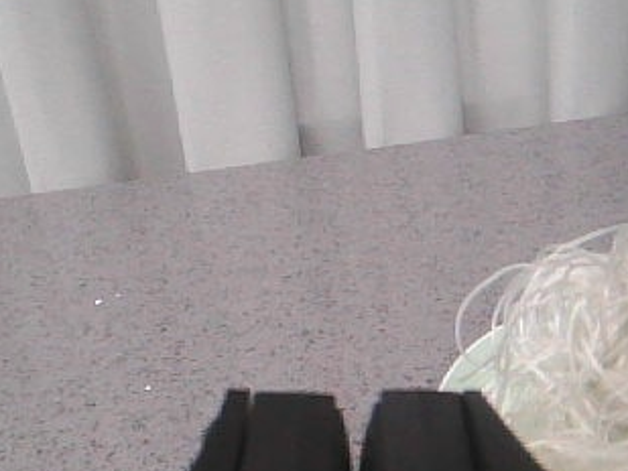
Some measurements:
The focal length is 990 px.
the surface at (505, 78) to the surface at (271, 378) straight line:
36.7 cm.
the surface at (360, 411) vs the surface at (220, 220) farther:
The surface at (220, 220).
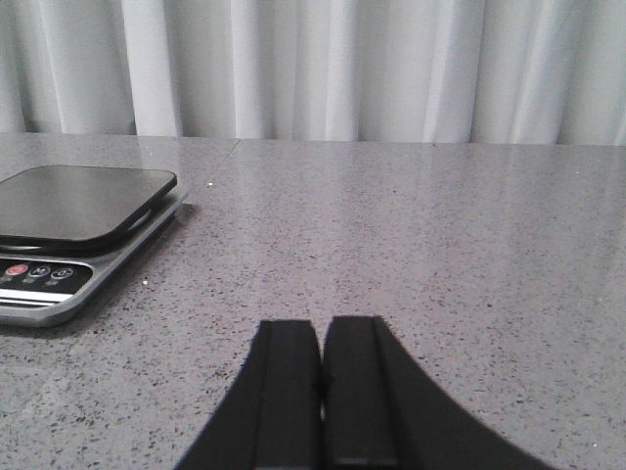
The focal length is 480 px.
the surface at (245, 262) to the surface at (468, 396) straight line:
17.9 cm.
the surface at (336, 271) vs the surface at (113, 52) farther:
The surface at (113, 52).
